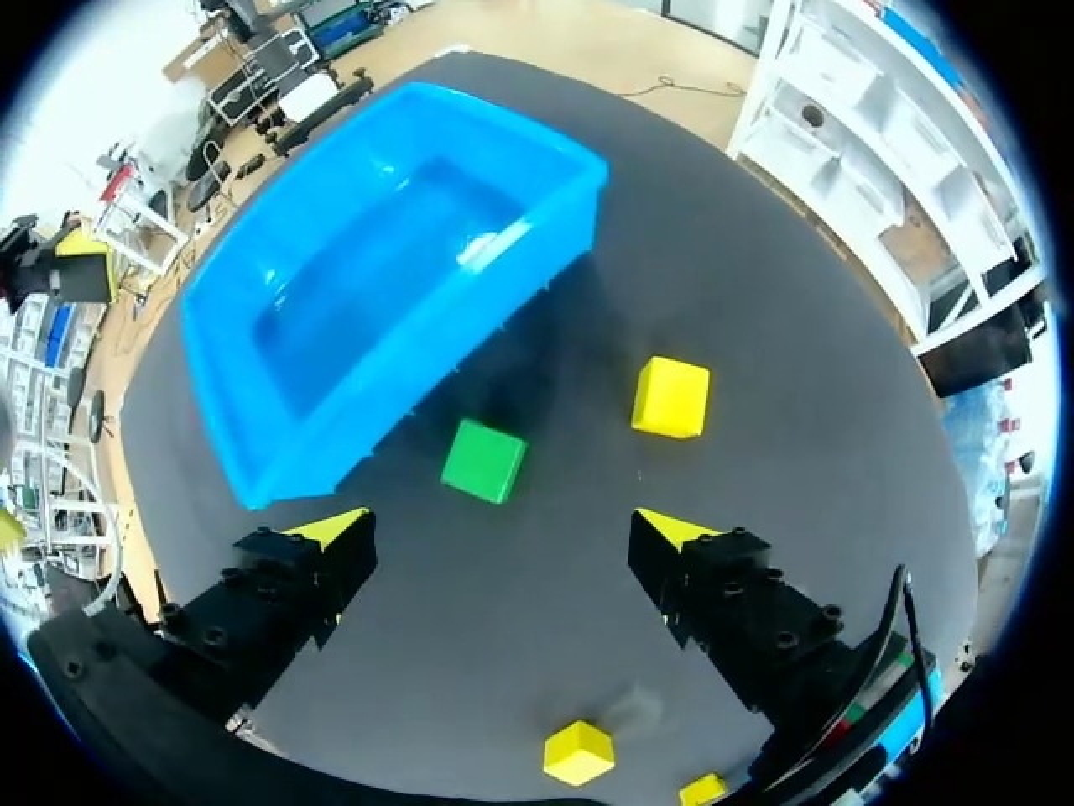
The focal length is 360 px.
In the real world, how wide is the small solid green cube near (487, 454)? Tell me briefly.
That'd be about 31 mm.
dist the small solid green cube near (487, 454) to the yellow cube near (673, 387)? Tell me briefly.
Around 87 mm.
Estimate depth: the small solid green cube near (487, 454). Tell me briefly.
Roughly 156 mm.
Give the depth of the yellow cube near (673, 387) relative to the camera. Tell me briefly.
Roughly 144 mm.
